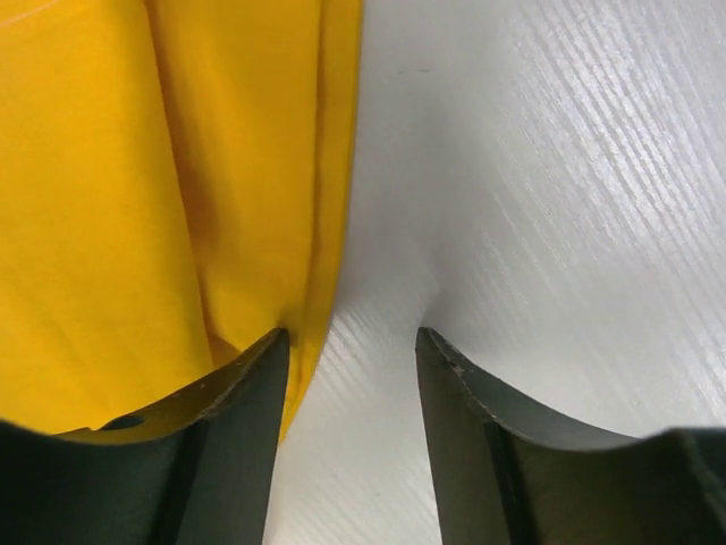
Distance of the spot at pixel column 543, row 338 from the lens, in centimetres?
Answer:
13.7cm
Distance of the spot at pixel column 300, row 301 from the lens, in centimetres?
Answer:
14.7cm
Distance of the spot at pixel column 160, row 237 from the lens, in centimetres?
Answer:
14.4cm
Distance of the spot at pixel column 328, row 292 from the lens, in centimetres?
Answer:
14.4cm
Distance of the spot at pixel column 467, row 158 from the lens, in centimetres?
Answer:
12.0cm
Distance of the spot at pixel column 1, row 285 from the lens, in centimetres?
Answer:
16.1cm
